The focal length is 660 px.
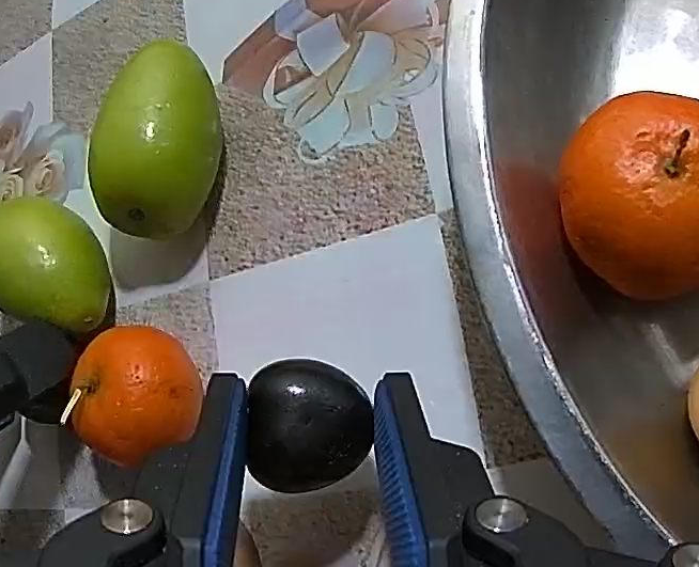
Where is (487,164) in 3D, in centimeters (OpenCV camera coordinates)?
(2.6, -2.2, 11.9)

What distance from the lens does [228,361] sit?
17.2cm

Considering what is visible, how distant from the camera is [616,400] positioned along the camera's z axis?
0.111m

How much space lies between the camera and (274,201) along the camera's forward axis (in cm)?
17.5

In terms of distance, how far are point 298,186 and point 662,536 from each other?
0.123 m

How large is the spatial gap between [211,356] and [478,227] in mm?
89

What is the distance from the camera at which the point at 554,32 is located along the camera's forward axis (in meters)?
0.135

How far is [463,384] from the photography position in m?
0.146

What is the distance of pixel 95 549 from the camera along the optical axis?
0.238 feet

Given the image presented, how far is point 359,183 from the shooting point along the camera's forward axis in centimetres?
16.6

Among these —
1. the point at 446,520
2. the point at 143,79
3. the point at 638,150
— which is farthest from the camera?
the point at 143,79

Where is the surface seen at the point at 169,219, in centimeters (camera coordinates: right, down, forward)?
(-4.7, -1.6, 16.6)

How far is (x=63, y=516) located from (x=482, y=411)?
0.135 meters

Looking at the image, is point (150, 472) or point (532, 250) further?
point (532, 250)

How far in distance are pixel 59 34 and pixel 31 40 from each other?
0.019 metres

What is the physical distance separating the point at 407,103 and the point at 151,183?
0.069m

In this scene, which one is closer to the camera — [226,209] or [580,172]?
[580,172]

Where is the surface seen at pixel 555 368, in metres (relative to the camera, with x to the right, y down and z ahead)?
(0.035, 0.015, 0.107)

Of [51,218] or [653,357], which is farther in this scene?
[51,218]

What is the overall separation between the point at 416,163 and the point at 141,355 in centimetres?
8.3

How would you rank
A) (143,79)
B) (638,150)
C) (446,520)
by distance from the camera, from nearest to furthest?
1. (446,520)
2. (638,150)
3. (143,79)

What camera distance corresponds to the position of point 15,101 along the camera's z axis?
0.235 m

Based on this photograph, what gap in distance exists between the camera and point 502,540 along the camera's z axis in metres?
0.078
